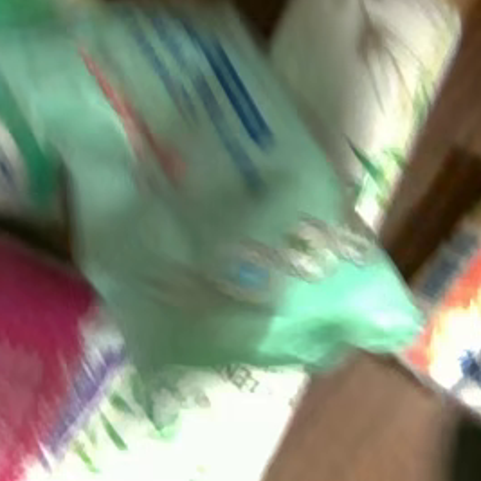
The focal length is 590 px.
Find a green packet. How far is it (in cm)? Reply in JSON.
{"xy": [240, 271], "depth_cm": 13.2}
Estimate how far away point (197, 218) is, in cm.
14.0
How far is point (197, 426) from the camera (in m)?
0.187
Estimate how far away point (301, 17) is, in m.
0.166
